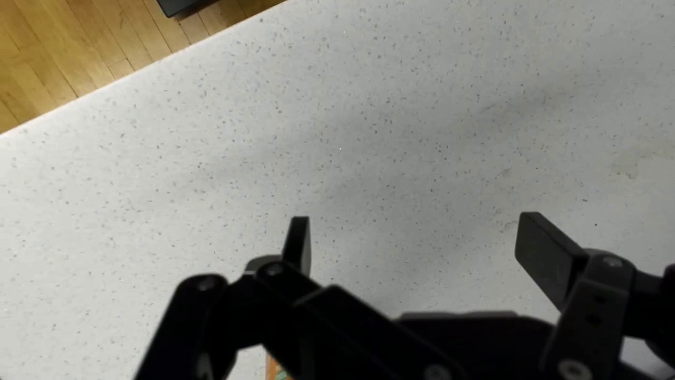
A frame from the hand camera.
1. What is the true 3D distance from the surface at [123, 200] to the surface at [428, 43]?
~30.5 cm
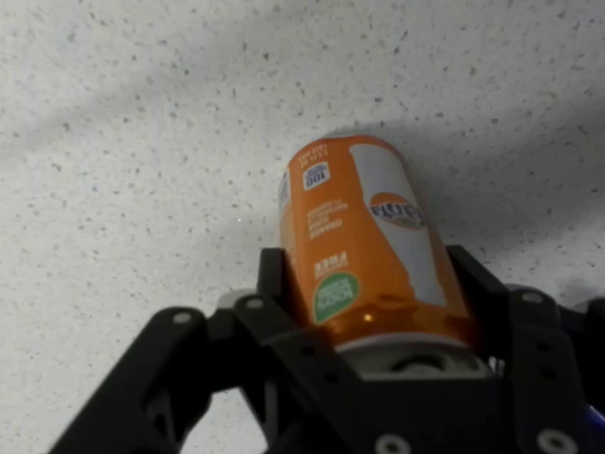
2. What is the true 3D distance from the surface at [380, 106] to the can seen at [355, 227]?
~7.5 cm
